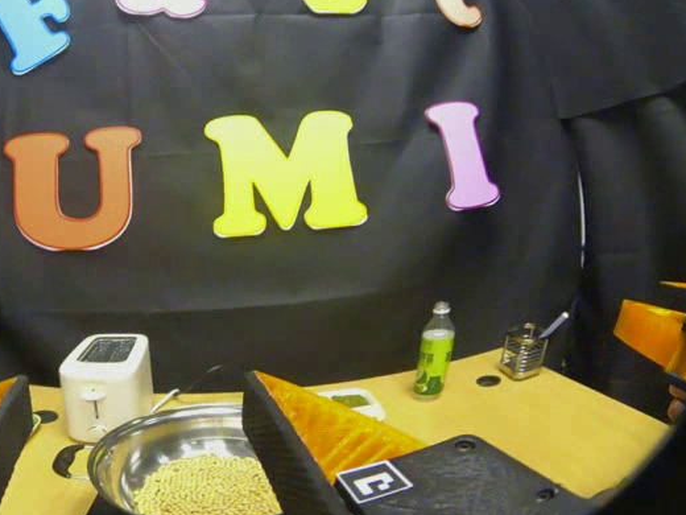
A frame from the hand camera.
pixel [219, 169] z distance from camera (cm): 85.7
pixel [484, 115] distance to camera (cm): 100.5
depth to pixel [335, 271] (cm): 95.3
range pixel [251, 423] to pixel [335, 271] (cm): 81.2
camera range gap pixel [370, 184] over pixel [15, 237] (cm): 28.6
pixel [321, 258] distance from lens (cm): 94.2
